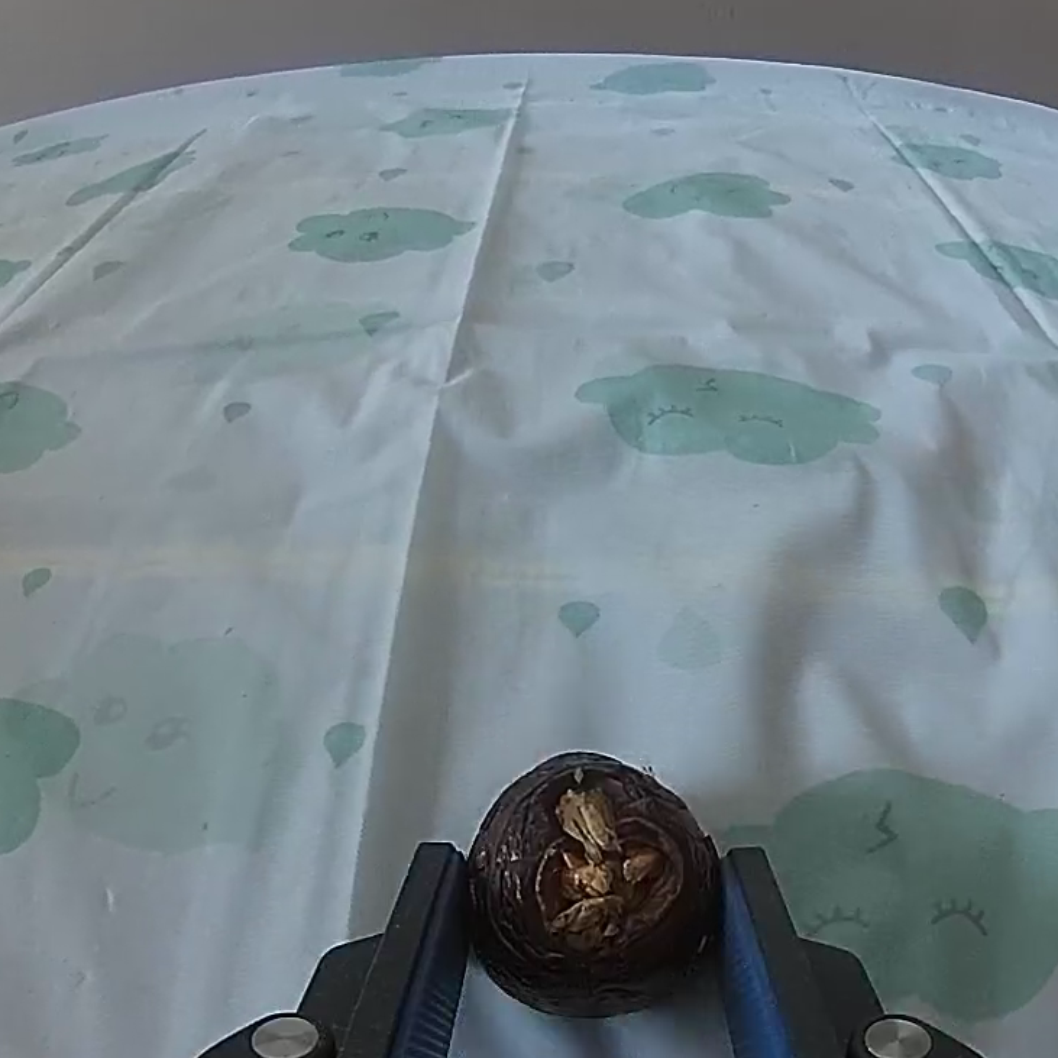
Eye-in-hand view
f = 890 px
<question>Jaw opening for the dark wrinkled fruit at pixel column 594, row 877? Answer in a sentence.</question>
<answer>That'd be about 3.3 cm.</answer>
